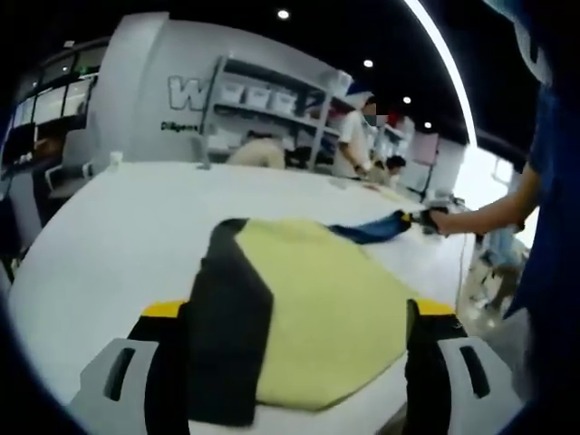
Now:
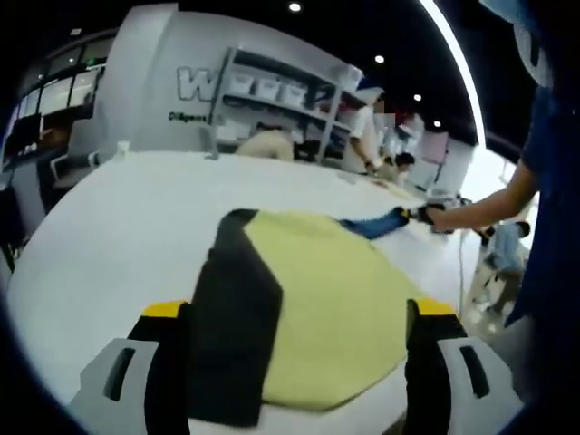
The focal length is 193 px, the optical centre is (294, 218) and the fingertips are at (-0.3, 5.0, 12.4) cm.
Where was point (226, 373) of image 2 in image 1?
[221, 375]
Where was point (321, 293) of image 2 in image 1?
[312, 298]
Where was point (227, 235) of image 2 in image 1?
[219, 244]
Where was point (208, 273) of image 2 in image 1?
[202, 281]
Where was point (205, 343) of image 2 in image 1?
[204, 344]
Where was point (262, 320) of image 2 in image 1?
[255, 324]
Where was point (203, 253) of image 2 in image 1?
[196, 262]
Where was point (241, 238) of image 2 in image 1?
[232, 247]
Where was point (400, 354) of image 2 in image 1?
[392, 355]
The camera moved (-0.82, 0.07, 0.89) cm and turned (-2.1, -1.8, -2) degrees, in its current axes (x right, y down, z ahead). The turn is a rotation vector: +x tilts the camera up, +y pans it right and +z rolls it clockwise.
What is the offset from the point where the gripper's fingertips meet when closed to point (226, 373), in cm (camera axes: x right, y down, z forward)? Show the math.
In image 1: (221, 375)
Lens distortion: too large to triangulate
Depth by eye ≈ 13.4 cm
Right of the camera ≈ -6.7 cm
Down from the camera ≈ 15.2 cm
From the fingertips = (right, down, depth) - fingertips = (-6.7, 15.2, 13.4) - (-0.3, 5.0, 12.4) = (-6.4, 10.2, 1.0) cm
Between the fingers? no
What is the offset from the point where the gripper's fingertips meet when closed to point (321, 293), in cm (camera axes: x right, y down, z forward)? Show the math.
In image 1: (312, 298)
Lens distortion: small
Corrected for the turn = (312, 298) rotated by (2.1, 1.8, 2) degrees = (315, 291)
Parallax in x = 315 - 321 = -6 px, too small to triangulate
Depth by eye ≈ 27.7 cm
Right of the camera ≈ 4.1 cm
Down from the camera ≈ 11.4 cm
From the fingertips = (right, down, depth) - fingertips = (4.1, 11.4, 27.7) - (-0.3, 5.0, 12.4) = (4.4, 6.4, 15.3) cm
Between the fingers? no
